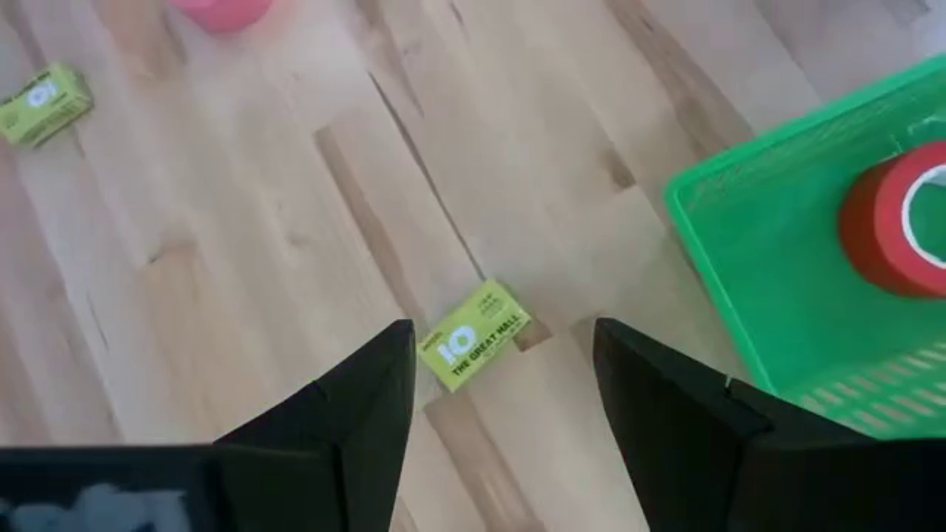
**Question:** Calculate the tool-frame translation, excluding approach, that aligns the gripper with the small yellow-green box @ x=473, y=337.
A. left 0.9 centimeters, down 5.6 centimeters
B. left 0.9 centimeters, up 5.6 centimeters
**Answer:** A.

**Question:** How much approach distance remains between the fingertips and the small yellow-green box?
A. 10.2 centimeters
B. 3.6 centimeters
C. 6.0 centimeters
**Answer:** A.

